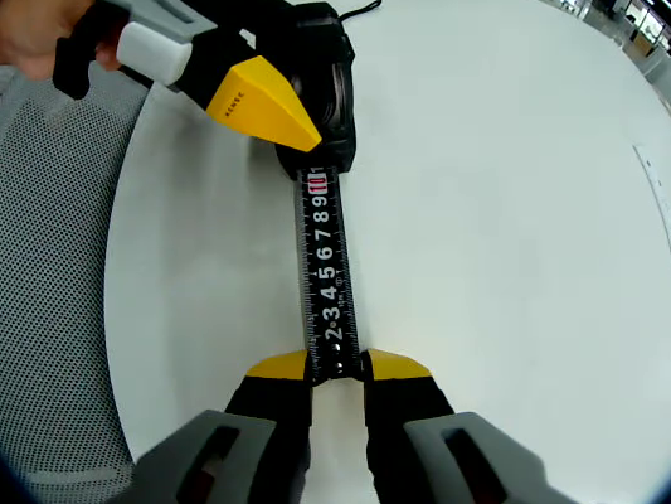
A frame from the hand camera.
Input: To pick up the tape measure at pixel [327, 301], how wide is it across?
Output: 0.9 inches.
